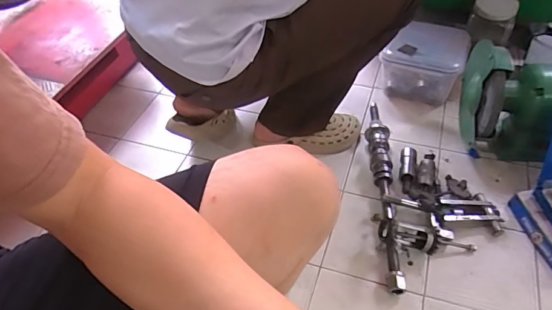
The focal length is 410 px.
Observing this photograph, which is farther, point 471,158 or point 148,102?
point 148,102

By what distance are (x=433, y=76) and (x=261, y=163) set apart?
84.7cm

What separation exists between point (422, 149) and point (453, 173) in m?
0.099

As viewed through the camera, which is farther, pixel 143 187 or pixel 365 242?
pixel 365 242

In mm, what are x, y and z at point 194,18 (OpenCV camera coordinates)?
(-131, -220, 675)

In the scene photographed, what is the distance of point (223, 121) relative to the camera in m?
1.065

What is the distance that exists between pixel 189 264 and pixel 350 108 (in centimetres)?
89.9

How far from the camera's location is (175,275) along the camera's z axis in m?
0.289

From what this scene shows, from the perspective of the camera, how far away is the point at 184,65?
71.0 centimetres

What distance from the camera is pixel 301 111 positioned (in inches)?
39.49

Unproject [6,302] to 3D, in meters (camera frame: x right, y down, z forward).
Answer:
(-0.241, 0.132, 0.373)

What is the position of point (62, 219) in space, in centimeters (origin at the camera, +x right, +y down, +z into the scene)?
(-15.6, 4.7, 30.6)

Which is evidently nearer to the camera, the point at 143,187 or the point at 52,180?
the point at 52,180

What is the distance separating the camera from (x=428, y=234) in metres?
0.796

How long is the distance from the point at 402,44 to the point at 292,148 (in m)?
0.790

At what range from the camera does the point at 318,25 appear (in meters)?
0.784

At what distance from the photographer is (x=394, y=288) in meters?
0.753

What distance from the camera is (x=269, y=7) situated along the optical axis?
26.80 inches

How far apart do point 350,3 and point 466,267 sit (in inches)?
21.87

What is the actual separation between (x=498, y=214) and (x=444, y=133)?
0.885ft

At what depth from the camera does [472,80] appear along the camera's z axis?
38.20 inches

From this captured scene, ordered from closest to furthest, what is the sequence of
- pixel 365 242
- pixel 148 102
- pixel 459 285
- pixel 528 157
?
pixel 459 285 < pixel 365 242 < pixel 528 157 < pixel 148 102

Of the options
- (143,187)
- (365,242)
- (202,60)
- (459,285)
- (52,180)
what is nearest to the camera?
(52,180)
